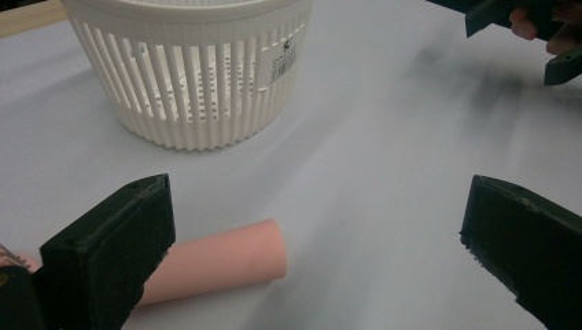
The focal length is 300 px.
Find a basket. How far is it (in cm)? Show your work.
Pixel: (213, 92)
Opposite edges: (98, 74), (295, 74)
Span in the image = 295 - 98 = 197 px
Real span: about 12.5 cm
Distance from the camera = focal length * real span / span in the image = 300 * 12.5 / 197 = 19.0 cm
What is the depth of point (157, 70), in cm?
15.2
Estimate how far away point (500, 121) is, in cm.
29.3
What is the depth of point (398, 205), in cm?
20.9
